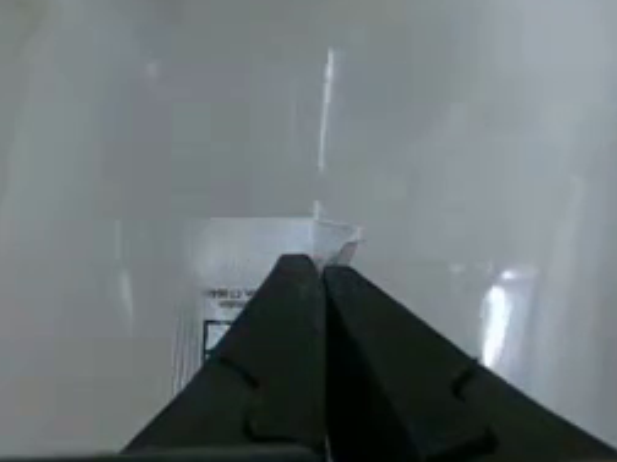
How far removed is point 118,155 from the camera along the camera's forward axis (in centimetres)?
15.1

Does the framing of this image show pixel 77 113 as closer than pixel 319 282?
No

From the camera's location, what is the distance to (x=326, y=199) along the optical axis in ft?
0.48

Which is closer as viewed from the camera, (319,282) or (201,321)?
(319,282)

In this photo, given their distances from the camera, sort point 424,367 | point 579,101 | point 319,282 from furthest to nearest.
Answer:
1. point 579,101
2. point 319,282
3. point 424,367

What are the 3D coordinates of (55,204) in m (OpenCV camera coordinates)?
(-0.049, -0.005, 0.151)

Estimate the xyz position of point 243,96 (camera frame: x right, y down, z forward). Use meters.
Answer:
(-0.013, -0.026, 0.150)

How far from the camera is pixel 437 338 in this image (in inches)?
3.31

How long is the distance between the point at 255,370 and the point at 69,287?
0.09 m

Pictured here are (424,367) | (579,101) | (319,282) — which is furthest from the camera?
(579,101)

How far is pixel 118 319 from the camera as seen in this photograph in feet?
0.49

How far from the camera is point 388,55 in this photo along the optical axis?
0.15 meters

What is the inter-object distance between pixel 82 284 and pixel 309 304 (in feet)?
0.23

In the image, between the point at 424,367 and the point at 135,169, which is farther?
the point at 135,169

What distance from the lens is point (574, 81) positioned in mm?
142

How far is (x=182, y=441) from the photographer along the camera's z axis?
62 millimetres

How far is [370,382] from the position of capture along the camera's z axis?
0.255ft

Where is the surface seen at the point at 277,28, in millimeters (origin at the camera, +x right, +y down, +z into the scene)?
(-6, -39, 149)

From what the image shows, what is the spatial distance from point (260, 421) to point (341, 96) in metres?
0.09

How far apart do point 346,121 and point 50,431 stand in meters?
0.08

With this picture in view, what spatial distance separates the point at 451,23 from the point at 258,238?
5.4 cm

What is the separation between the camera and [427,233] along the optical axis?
14.4cm
